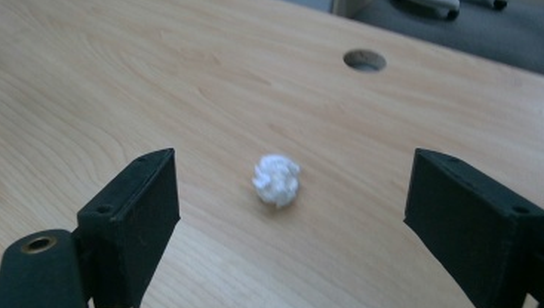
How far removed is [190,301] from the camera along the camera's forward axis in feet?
0.648

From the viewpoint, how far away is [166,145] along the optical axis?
11.11 inches

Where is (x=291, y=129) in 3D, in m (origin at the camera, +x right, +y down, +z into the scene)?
(0.017, -0.023, 0.296)

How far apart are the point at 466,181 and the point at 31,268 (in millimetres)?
91

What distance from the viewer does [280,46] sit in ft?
1.290

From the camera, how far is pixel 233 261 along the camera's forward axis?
0.704 feet

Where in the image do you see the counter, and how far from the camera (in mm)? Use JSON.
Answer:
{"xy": [172, 65], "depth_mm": 364}

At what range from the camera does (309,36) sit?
41.0 cm

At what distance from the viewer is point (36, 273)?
0.053 m

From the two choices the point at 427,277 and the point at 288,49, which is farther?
the point at 288,49

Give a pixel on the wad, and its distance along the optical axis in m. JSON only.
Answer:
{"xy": [276, 179], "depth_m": 0.226}

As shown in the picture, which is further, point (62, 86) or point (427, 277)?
point (62, 86)

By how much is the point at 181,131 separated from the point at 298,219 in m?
0.137

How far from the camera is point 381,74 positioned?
13.98 inches

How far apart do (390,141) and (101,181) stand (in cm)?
24.6

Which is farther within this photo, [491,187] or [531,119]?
[531,119]

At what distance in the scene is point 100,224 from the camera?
0.062 m

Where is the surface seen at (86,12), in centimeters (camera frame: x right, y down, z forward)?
(-26.9, -20.5, 45.3)
